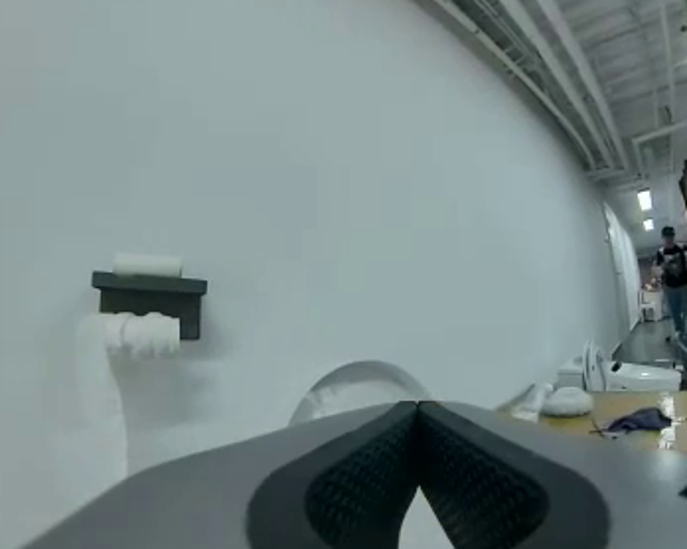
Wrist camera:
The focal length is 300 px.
Depth estimate for the spot at (293, 99), please.
0.684 m
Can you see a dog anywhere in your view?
No, there is no dog.
By how much does the camera's distance to the spot at (534, 30) exceed its distance to the spot at (141, 299)?
0.678 m
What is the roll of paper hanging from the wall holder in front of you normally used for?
Wiping after using the toilet
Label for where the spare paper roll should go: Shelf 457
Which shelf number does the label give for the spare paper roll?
Shelf 457
Between the spot at (206, 380) and the spot at (480, 190), which is further from where the shot was taken?
the spot at (480, 190)
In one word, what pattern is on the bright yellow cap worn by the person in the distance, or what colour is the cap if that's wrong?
Black
Could you figure out which of the spot at (680, 182) and the raised lid at pixel (356, 386) is farther away?
the spot at (680, 182)
